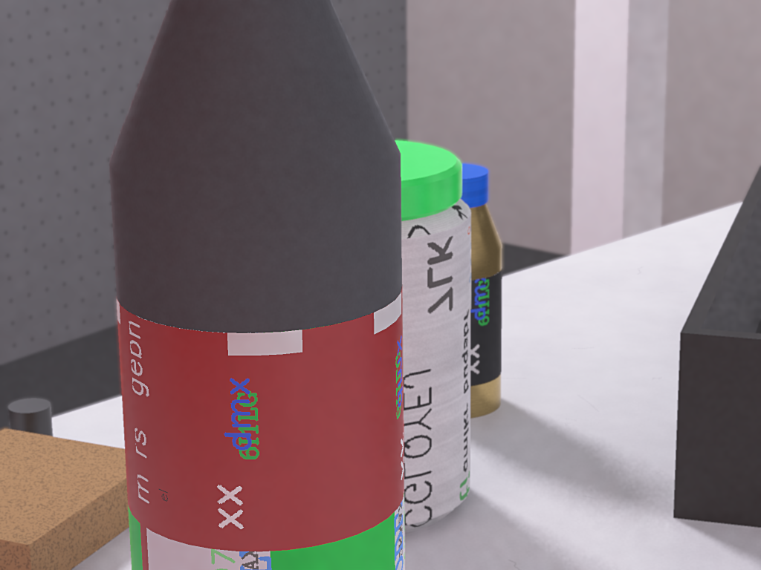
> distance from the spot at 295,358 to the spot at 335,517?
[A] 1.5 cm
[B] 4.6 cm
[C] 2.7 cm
B
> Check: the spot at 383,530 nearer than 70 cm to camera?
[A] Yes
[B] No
A
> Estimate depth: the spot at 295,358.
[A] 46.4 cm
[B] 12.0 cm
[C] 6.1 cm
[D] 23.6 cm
A
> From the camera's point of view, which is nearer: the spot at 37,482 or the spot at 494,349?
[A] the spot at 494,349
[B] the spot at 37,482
B
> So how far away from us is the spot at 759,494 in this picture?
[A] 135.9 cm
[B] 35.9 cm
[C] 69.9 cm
C
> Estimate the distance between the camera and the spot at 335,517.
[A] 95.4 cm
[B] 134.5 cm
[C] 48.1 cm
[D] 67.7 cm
C
